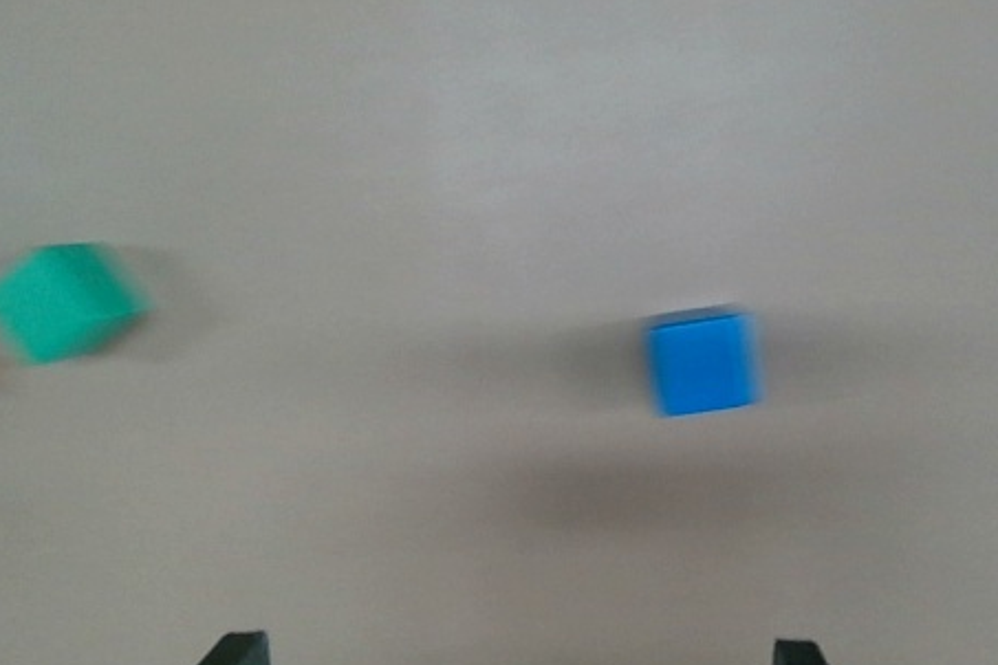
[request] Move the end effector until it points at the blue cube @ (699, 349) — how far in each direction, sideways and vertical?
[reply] 7.4 centimetres right, 2.5 centimetres up
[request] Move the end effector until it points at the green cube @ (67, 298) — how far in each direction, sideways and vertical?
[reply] 26.5 centimetres left, 5.2 centimetres up
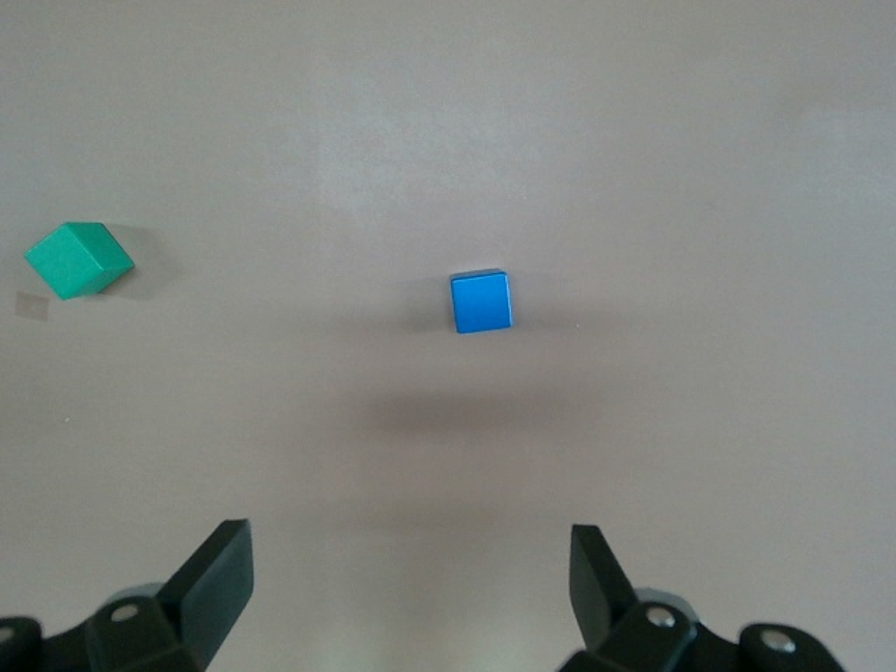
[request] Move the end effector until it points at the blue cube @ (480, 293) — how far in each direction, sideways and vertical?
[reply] 4.0 centimetres right, 6.2 centimetres up
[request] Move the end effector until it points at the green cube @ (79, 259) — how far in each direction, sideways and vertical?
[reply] 30.5 centimetres left, 9.2 centimetres up
